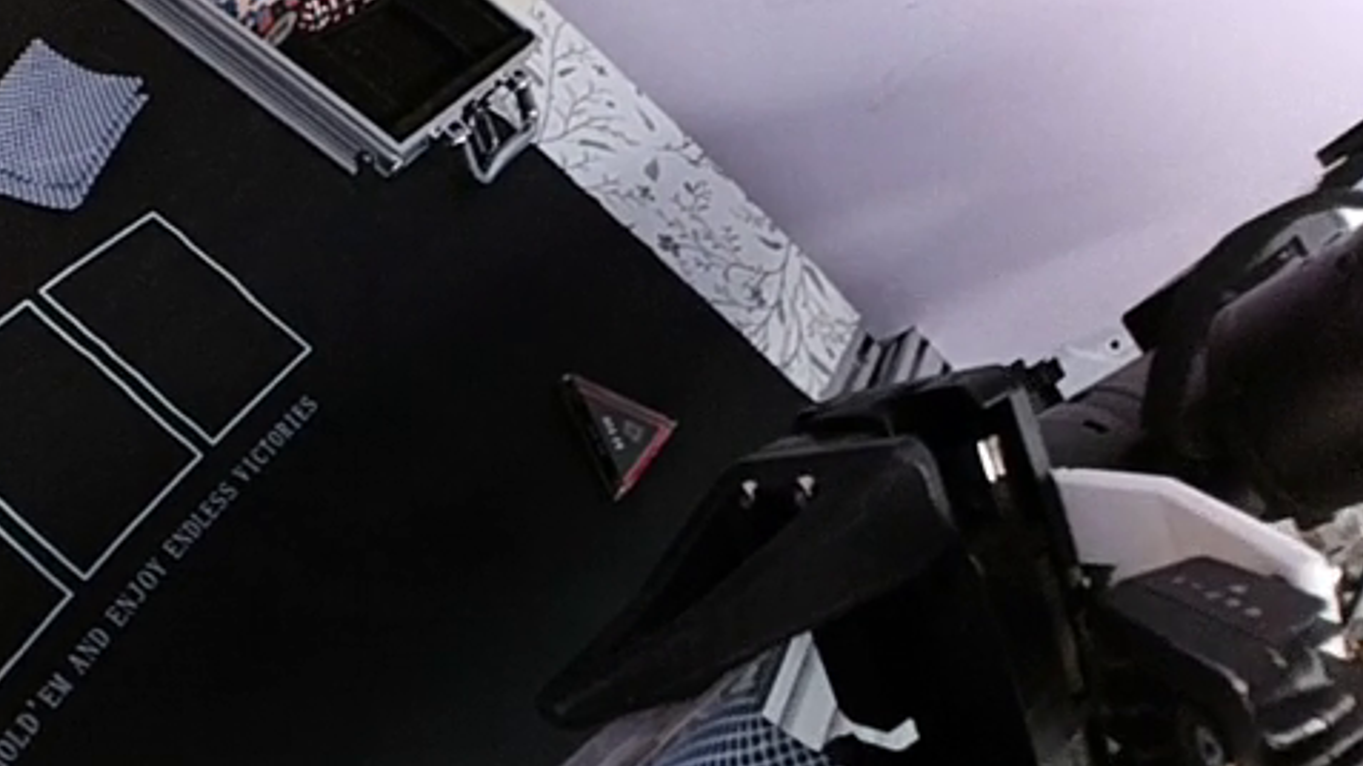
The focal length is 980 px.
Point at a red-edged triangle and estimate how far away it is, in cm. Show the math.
Pixel: (624, 433)
Edges: (566, 405), (650, 464)
Apparent size = √((650 − 566)² + (464 − 405)²) = 103 px
Real size ≈ 5.1 cm
Depth = focal length × real size / apparent size = 980 × 5.1 / 103 = 48.5 cm
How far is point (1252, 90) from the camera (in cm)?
57.0
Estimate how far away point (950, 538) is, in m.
0.163
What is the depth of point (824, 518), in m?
0.161
